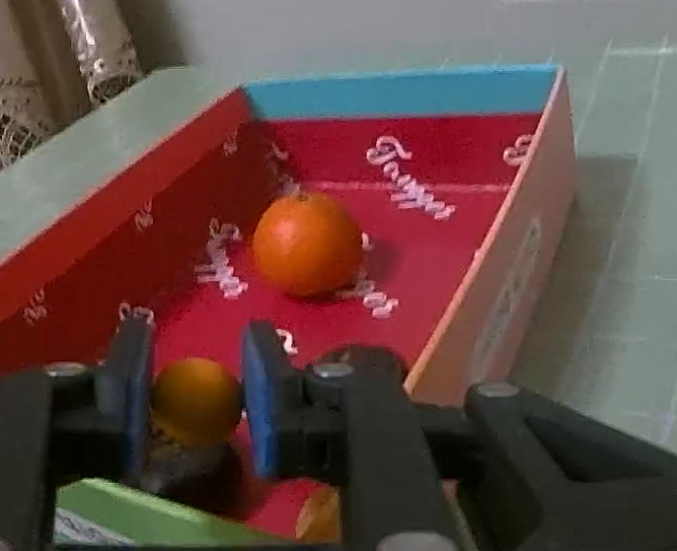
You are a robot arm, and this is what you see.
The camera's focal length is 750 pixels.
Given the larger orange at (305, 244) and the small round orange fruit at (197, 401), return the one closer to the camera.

the small round orange fruit

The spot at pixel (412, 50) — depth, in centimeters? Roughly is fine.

~58 cm

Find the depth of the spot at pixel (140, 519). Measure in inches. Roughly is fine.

~6 in

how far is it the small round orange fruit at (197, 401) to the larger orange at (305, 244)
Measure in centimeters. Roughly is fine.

~16 cm

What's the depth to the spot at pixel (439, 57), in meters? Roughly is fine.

~0.54 m

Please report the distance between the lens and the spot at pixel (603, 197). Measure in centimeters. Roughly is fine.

~31 cm

